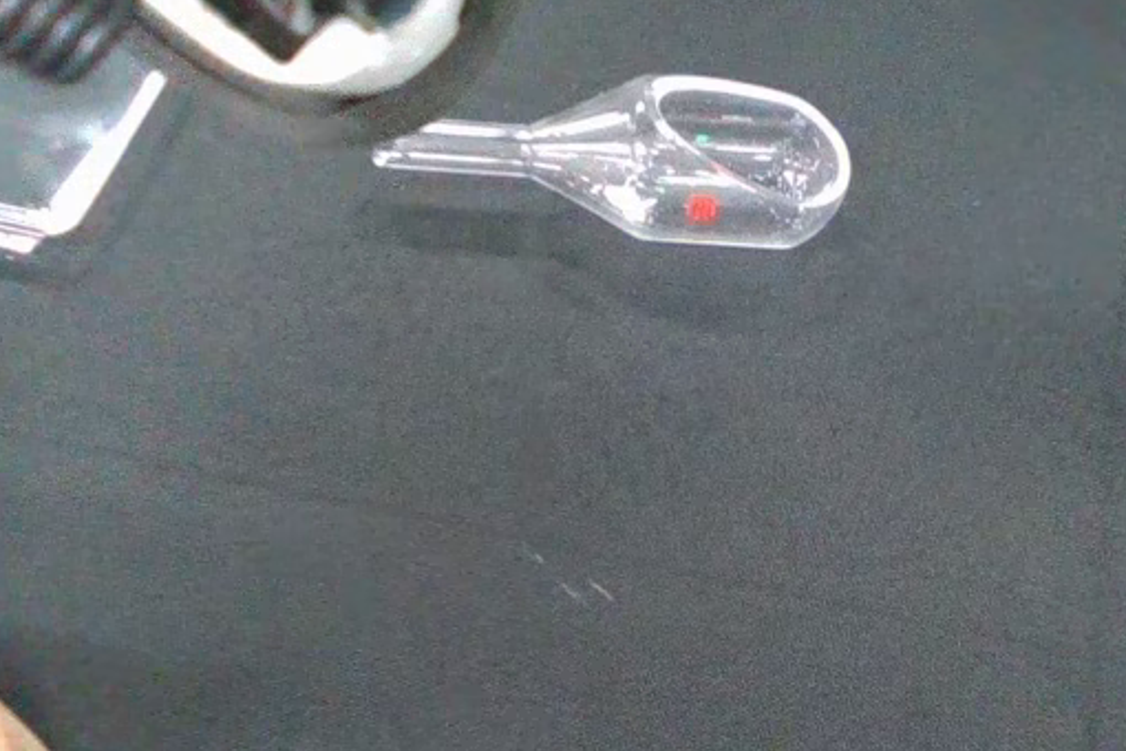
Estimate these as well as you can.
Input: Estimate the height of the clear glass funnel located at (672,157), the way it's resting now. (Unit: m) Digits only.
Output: 0.018
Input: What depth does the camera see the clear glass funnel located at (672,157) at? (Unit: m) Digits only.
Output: 0.312
